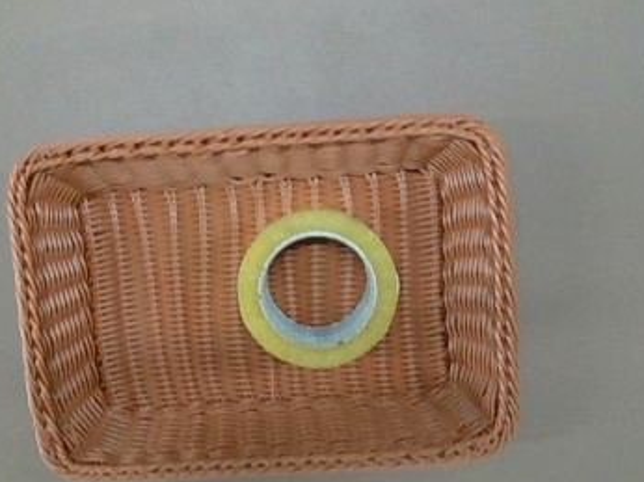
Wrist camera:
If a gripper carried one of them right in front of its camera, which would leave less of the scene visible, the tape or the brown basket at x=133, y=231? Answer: the brown basket
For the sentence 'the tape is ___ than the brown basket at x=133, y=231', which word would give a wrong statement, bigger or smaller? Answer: bigger
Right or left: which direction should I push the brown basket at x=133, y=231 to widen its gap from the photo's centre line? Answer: left
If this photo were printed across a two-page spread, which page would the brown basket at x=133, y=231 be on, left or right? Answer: left
